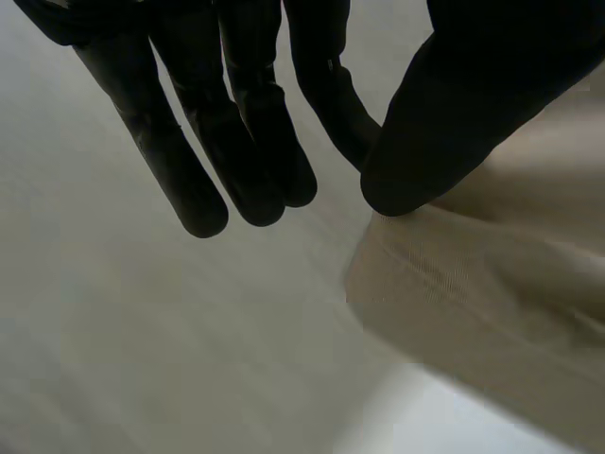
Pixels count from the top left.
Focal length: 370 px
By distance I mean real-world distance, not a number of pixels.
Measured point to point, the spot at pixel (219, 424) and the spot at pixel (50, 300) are 31.2 cm apart.
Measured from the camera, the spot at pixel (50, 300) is 54.1 cm away.
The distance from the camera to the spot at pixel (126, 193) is 57.3 cm.
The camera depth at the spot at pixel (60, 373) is 53.3 cm.
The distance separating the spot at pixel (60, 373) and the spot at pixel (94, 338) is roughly 6.4 cm.
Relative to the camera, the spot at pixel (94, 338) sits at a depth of 54.6 cm.
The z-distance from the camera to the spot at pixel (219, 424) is 56.4 cm.
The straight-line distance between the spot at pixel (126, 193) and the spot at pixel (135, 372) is 27.1 cm.
